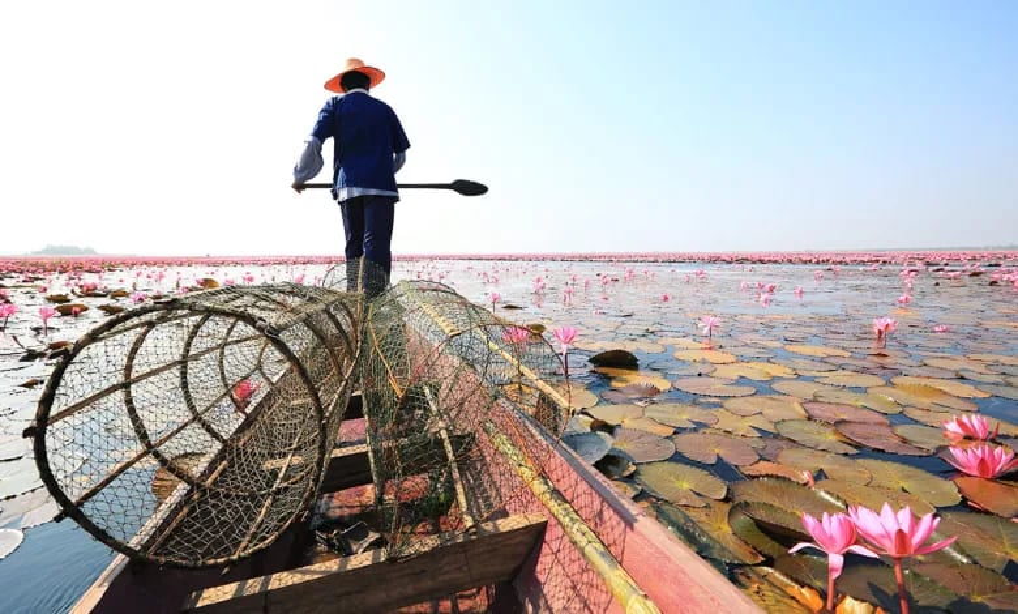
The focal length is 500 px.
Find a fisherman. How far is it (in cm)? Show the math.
Pixel: (360, 167)
Opposite edges: (350, 60), (371, 293)
Apparent size = sqrt((371 - 350)^2 + (293 - 60)^2) = 234 px
Actual size: about 154.6 cm
Depth = focal length * actual size / apparent size = 500 * 154.6 / 234 = 330.3 cm
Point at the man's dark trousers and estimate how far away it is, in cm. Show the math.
Pixel: (370, 231)
Opposite edges: (364, 196), (372, 293)
Apparent size = sqrt((372 - 364)^2 + (293 - 196)^2) = 97 px
Actual size: about 65.8 cm
Depth = focal length * actual size / apparent size = 500 * 65.8 / 97 = 339.2 cm
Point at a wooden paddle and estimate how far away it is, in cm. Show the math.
Pixel: (453, 186)
Opposite edges: (304, 184), (487, 187)
Apparent size = sqrt((487 - 304)^2 + (187 - 184)^2) = 183 px
Actual size: about 150.2 cm
Depth = focal length * actual size / apparent size = 500 * 150.2 / 183 = 410.4 cm
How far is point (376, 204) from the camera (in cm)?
332.3
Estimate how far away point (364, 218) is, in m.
3.395
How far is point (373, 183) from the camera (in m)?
3.277
